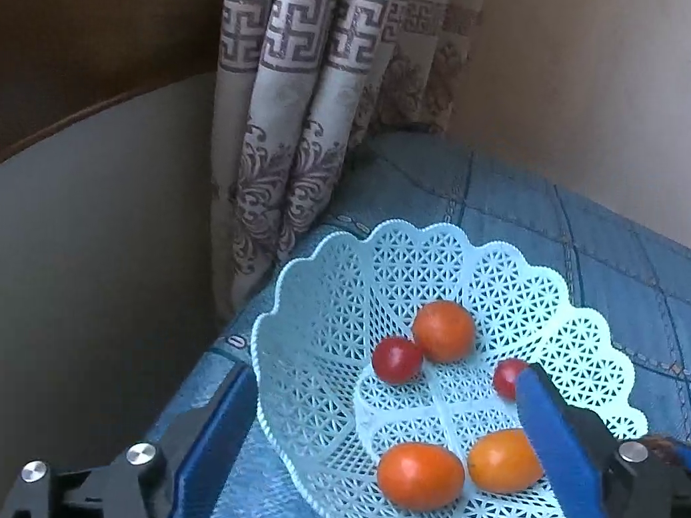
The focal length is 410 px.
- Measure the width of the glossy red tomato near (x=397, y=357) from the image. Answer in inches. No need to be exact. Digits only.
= 1
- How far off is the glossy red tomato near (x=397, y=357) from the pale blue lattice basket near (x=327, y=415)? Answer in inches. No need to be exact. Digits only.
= 2
